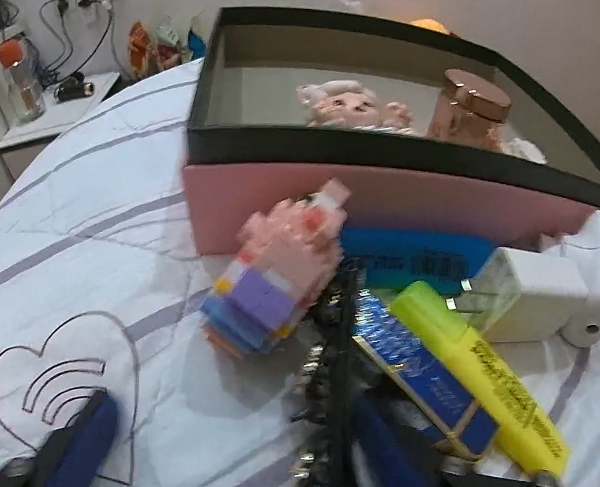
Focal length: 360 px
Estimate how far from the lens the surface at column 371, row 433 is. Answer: 9.0cm
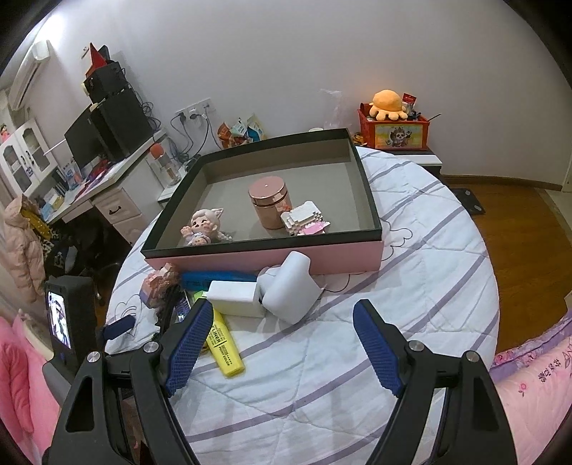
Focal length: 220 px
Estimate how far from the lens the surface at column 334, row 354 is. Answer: 17.1cm
